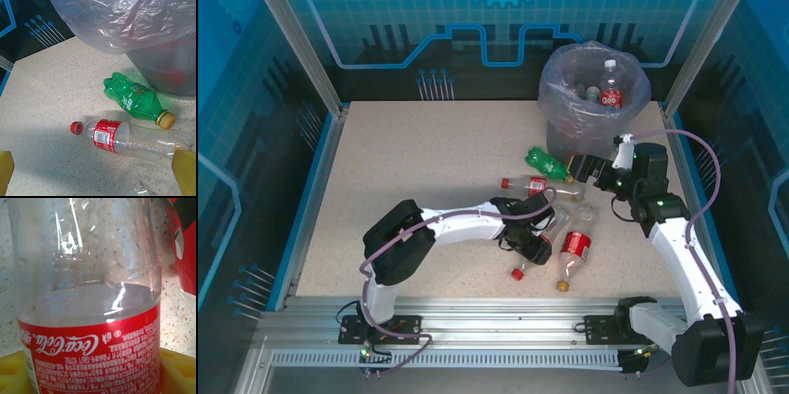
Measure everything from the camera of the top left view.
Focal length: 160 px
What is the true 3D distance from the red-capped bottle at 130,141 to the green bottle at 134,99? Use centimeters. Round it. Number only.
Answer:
7
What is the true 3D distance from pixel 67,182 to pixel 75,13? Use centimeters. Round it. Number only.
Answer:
35
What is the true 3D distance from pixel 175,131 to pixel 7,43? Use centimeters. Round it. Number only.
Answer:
78
